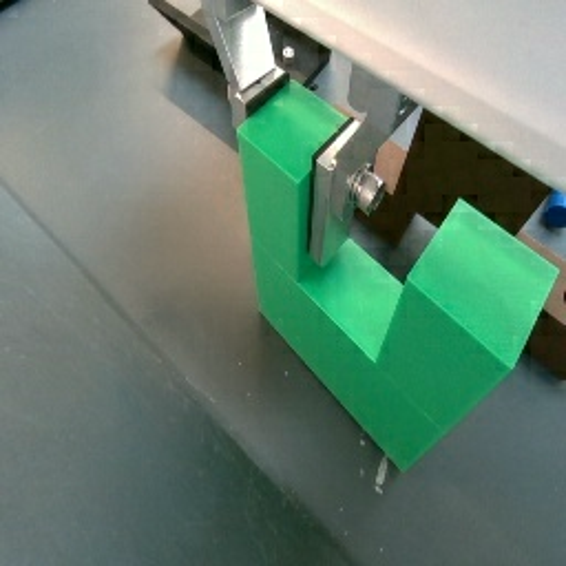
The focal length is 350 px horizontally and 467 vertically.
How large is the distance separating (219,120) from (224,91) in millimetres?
26

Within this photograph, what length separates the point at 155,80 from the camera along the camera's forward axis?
11.17 inches

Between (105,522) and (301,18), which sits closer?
(301,18)

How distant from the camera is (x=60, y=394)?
0.140 meters

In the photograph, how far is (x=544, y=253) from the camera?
188mm

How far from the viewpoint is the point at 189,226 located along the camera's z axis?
0.229 m

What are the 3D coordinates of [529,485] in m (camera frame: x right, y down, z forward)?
(0.127, 0.077, 0.172)

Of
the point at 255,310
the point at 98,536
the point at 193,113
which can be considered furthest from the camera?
the point at 193,113

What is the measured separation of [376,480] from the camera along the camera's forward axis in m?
0.172

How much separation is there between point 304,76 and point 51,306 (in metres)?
0.217

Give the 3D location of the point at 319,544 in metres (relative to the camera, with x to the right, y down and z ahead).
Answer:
(0.019, 0.088, 0.153)

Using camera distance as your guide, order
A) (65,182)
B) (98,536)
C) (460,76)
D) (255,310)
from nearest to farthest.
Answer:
(460,76) → (98,536) → (255,310) → (65,182)

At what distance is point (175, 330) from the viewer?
0.661 ft

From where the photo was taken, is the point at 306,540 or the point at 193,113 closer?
the point at 306,540

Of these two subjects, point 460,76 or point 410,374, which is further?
point 410,374

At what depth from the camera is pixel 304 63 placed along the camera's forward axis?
0.283 meters

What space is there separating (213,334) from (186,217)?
2.67 inches

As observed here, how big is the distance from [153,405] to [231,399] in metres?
0.043

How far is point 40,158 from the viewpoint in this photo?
25.1cm

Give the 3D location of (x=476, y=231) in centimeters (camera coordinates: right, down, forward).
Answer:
(6.0, -1.2, 10.2)

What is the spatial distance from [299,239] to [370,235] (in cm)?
10.9

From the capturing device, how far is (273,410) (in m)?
0.185

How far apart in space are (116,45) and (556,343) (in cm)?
36.3
